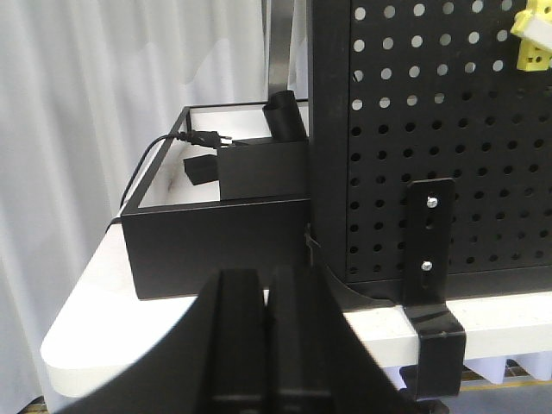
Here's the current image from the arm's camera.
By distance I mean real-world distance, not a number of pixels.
A straight line from point column 166, row 69 to point column 360, row 166 would be 80 cm long.
Of point column 123, row 227 and point column 201, row 310, the one nearer the lens is point column 201, row 310.
Looking through the camera, point column 166, row 69 is about 96 cm away.
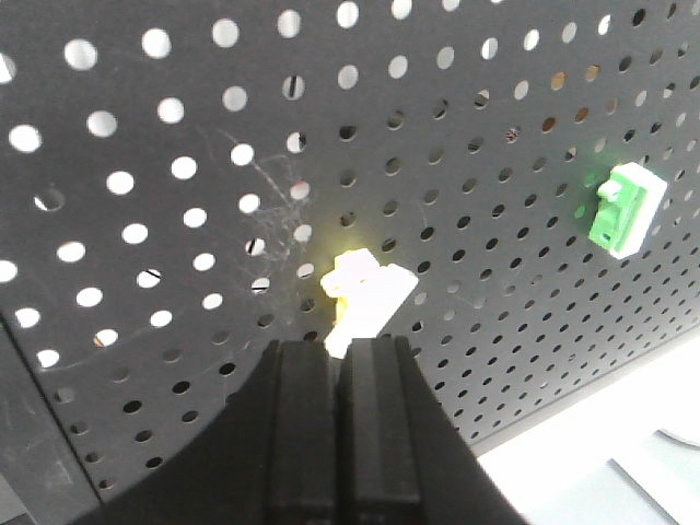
A straight line from point column 315, row 67 to point column 482, row 103 would be 6 cm long.
Of point column 537, row 468 and point column 457, row 286, the one nearer the lens is point column 457, row 286.
Looking through the camera, point column 315, row 67 is about 15 cm away.
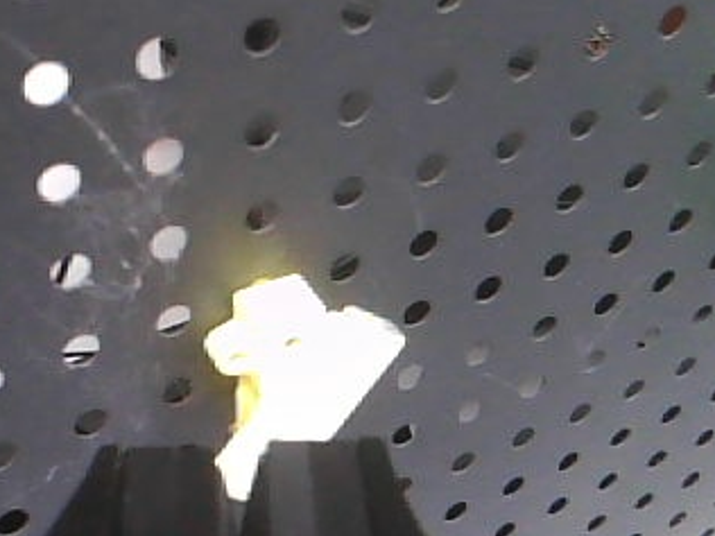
A straight line from point column 431, row 419 to point column 250, row 132 would be 9 cm long.
Of point column 250, row 132 and point column 197, row 442, the one nearer the lens is point column 250, row 132.
Looking through the camera, point column 410, row 295 is about 21 cm away.
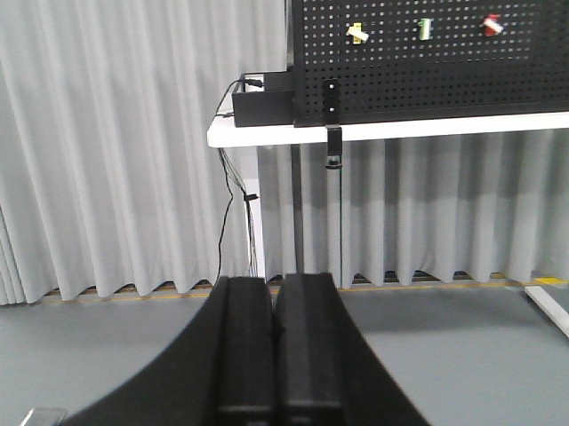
A straight line from point column 157, row 69 to point column 455, row 51 would be 104 cm long.
Of point column 455, row 51 and point column 150, row 165, the one nearer the lens is point column 455, row 51.
Looking through the camera, point column 242, row 17 is about 149 cm away.
